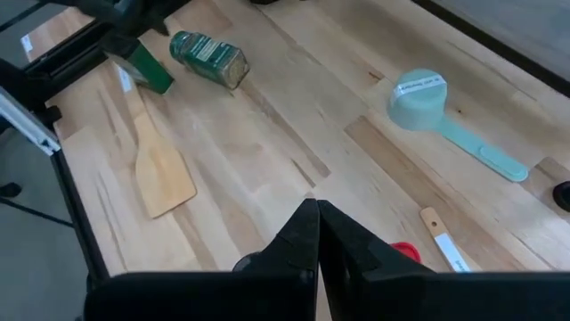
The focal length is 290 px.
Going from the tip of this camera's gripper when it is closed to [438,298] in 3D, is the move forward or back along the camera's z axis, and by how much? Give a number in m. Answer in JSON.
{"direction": "back", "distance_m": 0.074}

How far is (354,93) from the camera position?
14.14 inches

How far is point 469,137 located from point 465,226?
0.317 ft

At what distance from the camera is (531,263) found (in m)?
0.256

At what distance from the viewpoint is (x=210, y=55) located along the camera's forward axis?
37.4 cm

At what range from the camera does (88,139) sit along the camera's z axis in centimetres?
41.7

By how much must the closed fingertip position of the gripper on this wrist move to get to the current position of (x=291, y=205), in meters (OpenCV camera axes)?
(-0.009, 0.030, 0.212)

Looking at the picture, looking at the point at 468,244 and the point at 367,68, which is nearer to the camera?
the point at 468,244

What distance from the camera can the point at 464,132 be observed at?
0.311 m

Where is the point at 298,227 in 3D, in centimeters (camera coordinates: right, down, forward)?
(0.2, 1.8, 7.9)

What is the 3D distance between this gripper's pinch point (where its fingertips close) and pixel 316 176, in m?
0.220

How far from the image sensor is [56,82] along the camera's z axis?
1.506ft

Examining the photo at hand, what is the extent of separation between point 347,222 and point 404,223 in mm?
234

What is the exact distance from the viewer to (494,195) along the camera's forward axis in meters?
0.283

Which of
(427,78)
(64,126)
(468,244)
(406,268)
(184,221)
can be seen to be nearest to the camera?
(406,268)

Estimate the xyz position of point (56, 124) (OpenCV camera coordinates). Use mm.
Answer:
(-362, -57, 442)

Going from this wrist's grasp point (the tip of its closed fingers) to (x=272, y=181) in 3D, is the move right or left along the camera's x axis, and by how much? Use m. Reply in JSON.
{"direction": "left", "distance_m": 0.031}

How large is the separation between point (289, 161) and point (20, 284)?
150.3cm

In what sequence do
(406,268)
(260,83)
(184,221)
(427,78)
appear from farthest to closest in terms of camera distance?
(260,83) → (184,221) → (427,78) → (406,268)

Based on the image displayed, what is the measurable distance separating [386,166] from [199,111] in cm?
25.6

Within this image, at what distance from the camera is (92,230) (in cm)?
35.8

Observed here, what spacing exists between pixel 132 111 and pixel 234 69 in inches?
6.61

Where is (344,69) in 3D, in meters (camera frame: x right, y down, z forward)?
(0.070, -0.119, 0.376)

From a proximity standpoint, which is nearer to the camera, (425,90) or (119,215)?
(425,90)

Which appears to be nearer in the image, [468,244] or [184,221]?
[468,244]

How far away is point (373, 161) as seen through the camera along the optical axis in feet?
1.052

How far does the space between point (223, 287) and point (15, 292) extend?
5.558ft
